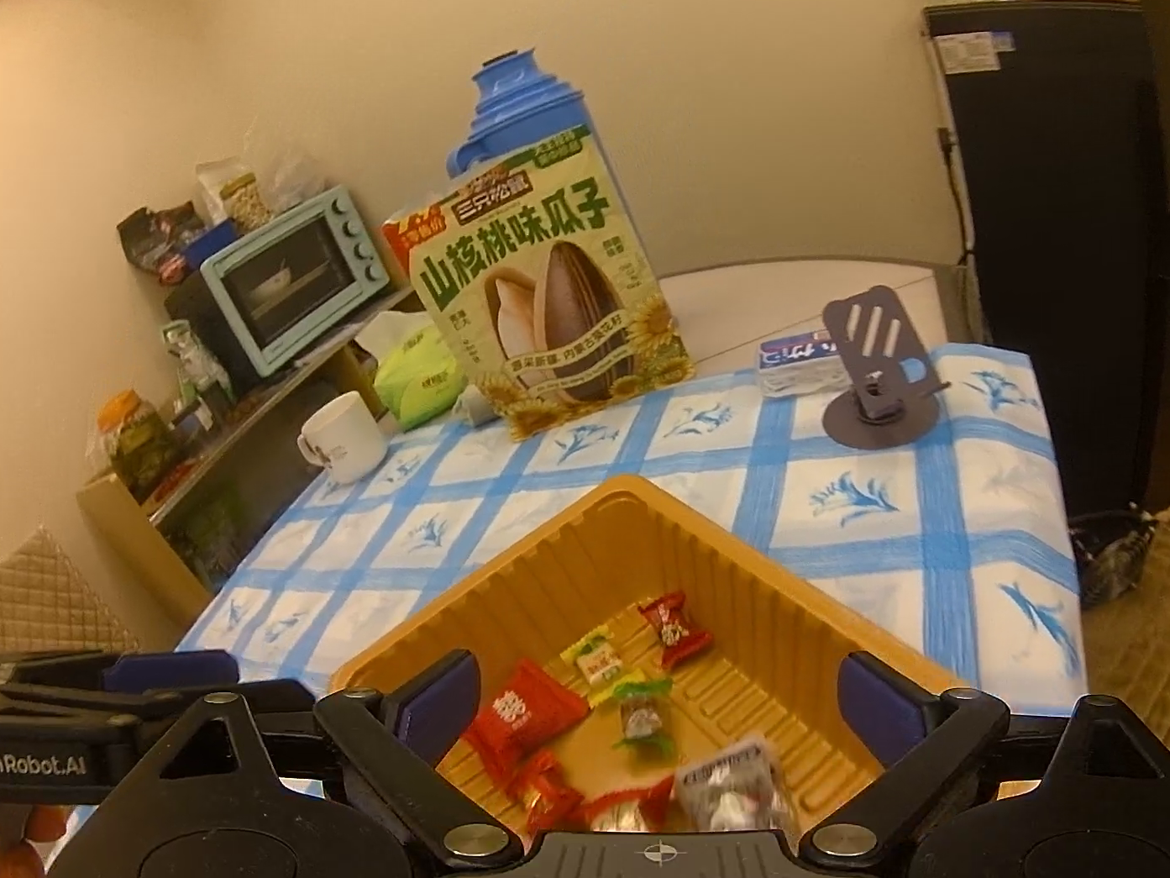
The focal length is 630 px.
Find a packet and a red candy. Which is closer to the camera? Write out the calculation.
Packet: pixel (737, 789), depth ≈ 24.0 cm
Red candy: pixel (532, 710), depth ≈ 31.0 cm
Compare the depths: 24.0 < 31.0
Closer: packet
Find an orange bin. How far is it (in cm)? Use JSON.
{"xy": [626, 547], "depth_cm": 36.6}
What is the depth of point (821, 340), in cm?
49.1
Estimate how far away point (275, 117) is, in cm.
112.3
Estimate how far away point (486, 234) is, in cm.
48.2
